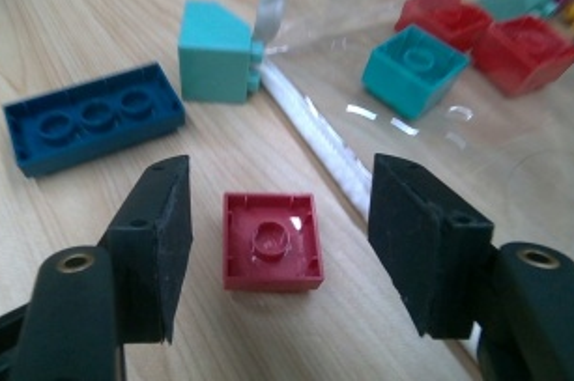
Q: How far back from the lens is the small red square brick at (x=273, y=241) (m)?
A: The small red square brick at (x=273, y=241) sits about 0.141 m away.
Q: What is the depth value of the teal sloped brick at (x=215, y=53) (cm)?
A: Depth: 16.2 cm.
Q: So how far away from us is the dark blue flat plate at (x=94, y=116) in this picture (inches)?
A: The dark blue flat plate at (x=94, y=116) sits about 6.5 in away.
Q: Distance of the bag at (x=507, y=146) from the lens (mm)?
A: Roughly 182 mm.
